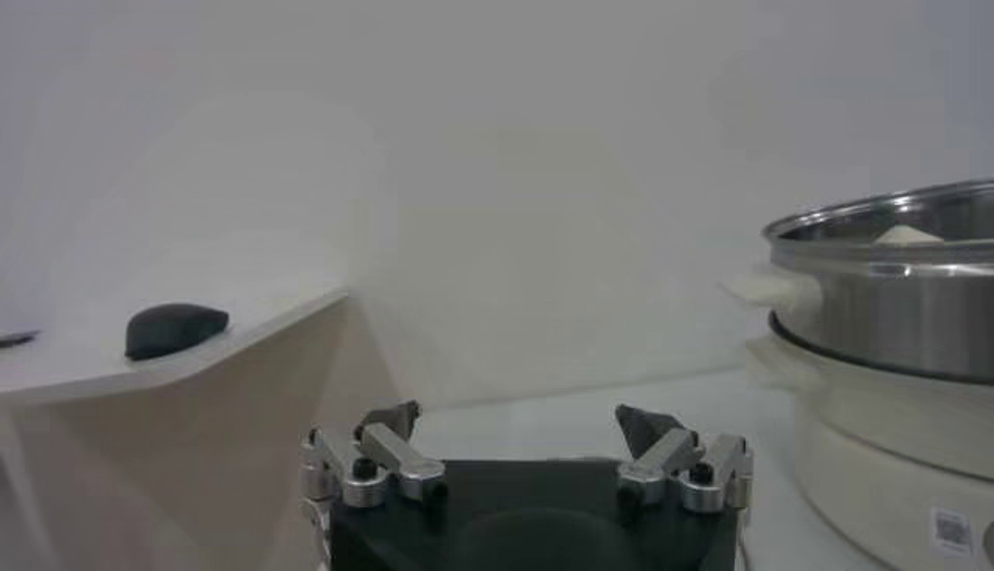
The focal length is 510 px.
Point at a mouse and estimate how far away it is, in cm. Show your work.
Pixel: (171, 328)
Endpoints: (127, 339), (228, 314)
Span in the image = √((228 - 127)² + (339 - 314)²) = 104 px
Physical span ≈ 9.7 cm
Depth = focal length × physical span / span in the image = 510 × 9.7 / 104 = 47.6 cm
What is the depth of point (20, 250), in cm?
80.6
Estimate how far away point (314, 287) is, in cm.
74.4
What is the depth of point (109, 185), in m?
0.76
